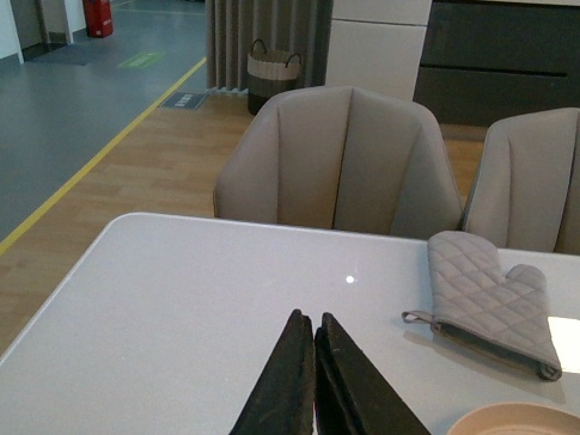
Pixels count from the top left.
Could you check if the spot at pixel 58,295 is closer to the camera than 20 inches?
No.
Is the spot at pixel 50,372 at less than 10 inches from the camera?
No.
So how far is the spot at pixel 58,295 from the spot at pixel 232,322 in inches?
Close to 9.6 inches.
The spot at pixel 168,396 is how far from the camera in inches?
It's about 19.7 inches away.
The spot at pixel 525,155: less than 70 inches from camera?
Yes.
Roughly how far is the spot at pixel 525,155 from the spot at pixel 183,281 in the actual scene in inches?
Roughly 25.8 inches.
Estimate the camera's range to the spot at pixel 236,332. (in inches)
23.3 inches or so.
